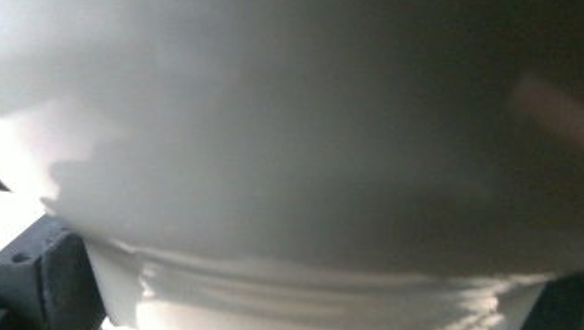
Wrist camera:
[request] How far from the camera would you say point (42,248) is? In cm, please. Round it. Tell me briefly.
[reply] Point (42,248) appears at a camera distance of 6 cm.
[request] How far from the camera would you say point (93,296) is? In cm, please. Round it. Tell me briefly.
[reply] Point (93,296) appears at a camera distance of 8 cm.
[request] How far from the camera would you say point (33,318) is? In cm, please. Round it. Tell me briefly.
[reply] Point (33,318) appears at a camera distance of 6 cm.
[request] How far from the camera would you say point (31,243) is? In cm, please. Round it. Tell me briefly.
[reply] Point (31,243) appears at a camera distance of 7 cm.
[request] Measure how far point (93,296) and point (42,248) are from each other. In cm, please. Round it. Tell me briefly.
[reply] Point (93,296) and point (42,248) sit about 2 cm from each other.
